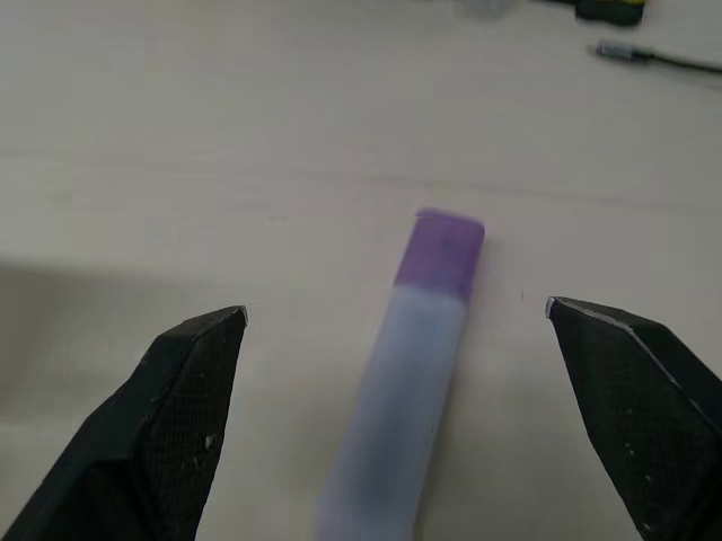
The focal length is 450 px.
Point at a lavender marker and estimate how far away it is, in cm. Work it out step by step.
Pixel: (406, 395)
Opposite edges: (364, 371), (447, 393)
Size in the image = √((447 − 364)² + (393 − 371)²) = 86 px
Actual size ≈ 2.6 cm
Depth = focal length × actual size ÷ size in the image = 450 × 2.6 ÷ 86 = 13.6 cm
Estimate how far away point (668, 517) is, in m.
0.06
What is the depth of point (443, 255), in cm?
15.8
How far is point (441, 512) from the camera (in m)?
0.12
